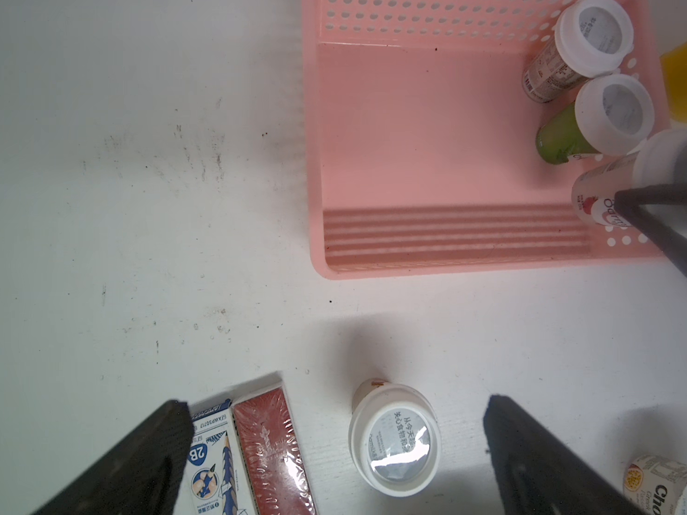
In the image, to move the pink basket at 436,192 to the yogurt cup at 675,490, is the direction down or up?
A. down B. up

A.

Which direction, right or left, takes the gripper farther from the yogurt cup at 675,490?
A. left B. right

A.

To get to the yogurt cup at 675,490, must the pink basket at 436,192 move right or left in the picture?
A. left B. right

B.

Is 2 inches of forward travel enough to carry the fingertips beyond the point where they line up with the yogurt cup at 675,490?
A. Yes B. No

B.

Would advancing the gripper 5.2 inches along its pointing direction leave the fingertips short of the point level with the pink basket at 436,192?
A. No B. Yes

B.

